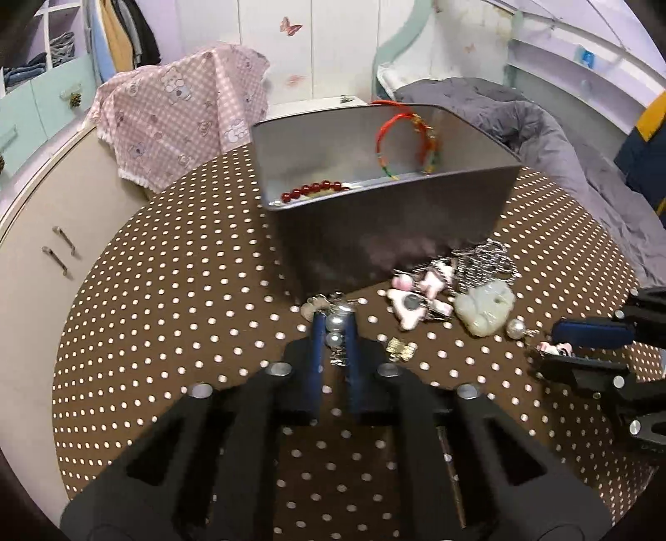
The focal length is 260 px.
Point <488, 375> and point <528, 227> differ in depth, and the closer of them is point <488, 375>.
Along the camera's viewing axis, point <421, 159> is 20.3 centimetres out.
From where the picture was taken, point <275, 114> is about 118.9 centimetres away.
Checking point <393, 47> against point <480, 318>, the one with less depth is point <480, 318>.
The distance between the lens and point <170, 275> is 15.0 centimetres.
Between point <421, 159> and point <275, 114>, the distance is 125.5 centimetres.
The vector from point <480, 318> to point <170, 275> has a length of 19.3 centimetres.
The 3D distance between point <393, 47> and point <528, 227> comes to 158.0 centimetres.
